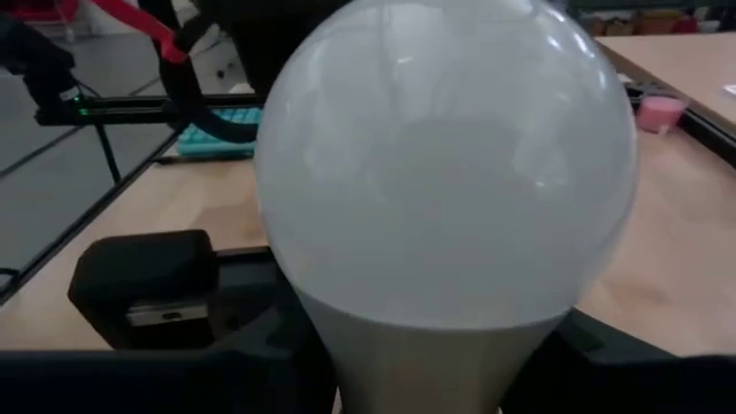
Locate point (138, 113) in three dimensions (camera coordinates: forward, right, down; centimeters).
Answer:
(61.9, -38.7, -15.9)

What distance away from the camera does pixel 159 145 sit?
54.9cm

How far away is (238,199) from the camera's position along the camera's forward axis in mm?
427

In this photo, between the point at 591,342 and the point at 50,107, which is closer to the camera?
the point at 591,342

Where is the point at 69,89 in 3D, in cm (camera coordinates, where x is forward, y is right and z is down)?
(63.6, -51.6, -20.5)

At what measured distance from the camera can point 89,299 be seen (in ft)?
0.375

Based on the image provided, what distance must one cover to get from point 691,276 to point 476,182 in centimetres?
35.2

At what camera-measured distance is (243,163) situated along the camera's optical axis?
19.42 inches

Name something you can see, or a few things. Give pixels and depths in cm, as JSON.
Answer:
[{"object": "lightbulb", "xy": [446, 173], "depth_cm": 5.3}]

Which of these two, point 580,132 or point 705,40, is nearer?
point 580,132

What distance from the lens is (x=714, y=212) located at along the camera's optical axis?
0.360 meters

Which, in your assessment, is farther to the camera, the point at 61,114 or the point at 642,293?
the point at 61,114

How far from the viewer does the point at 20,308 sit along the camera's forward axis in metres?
0.317

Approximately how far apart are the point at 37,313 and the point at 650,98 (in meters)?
0.720

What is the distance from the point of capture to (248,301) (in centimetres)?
12.6

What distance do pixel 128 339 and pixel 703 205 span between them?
0.482 meters

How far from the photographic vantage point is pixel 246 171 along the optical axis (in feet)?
1.564

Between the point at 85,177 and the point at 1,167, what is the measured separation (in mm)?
646
